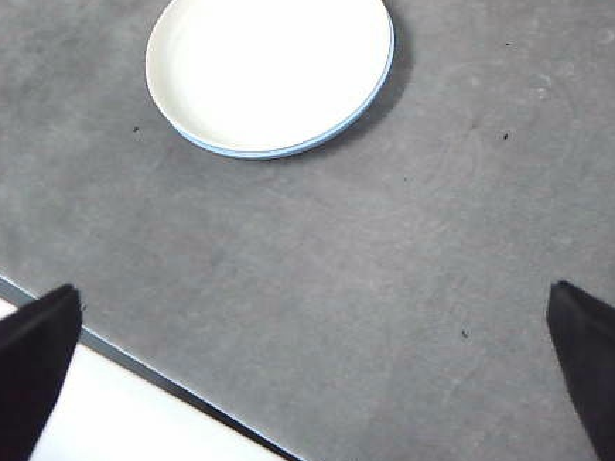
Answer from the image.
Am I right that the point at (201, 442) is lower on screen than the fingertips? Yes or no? Yes.
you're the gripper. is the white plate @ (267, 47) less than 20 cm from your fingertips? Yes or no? No.
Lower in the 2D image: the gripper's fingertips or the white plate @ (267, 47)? The gripper's fingertips.
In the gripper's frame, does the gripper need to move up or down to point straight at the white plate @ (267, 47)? Down.
